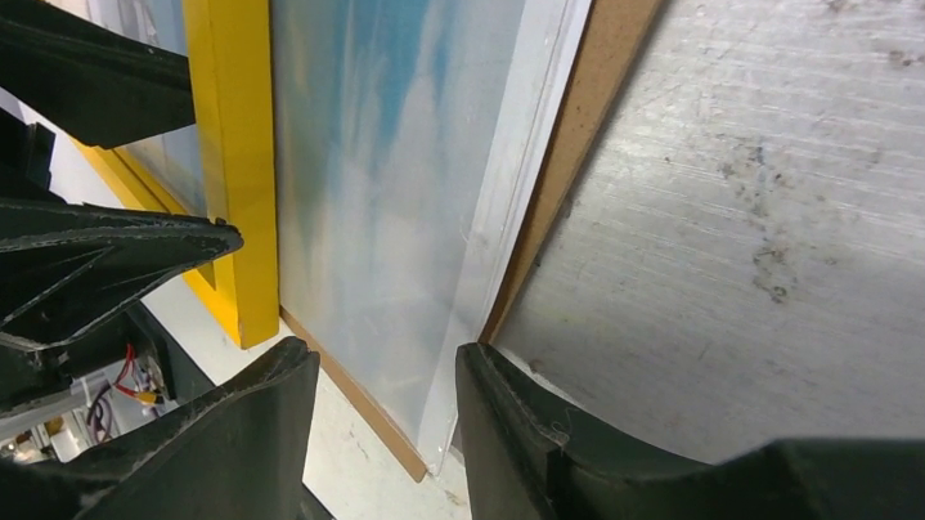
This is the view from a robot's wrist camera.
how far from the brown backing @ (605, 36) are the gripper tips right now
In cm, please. 8.9 cm.
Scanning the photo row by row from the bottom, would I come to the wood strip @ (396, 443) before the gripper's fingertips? Yes.
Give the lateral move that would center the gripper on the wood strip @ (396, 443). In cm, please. Right: 0.4 cm.
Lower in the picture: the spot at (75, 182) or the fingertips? The fingertips.
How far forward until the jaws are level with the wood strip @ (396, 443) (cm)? 1.0 cm.
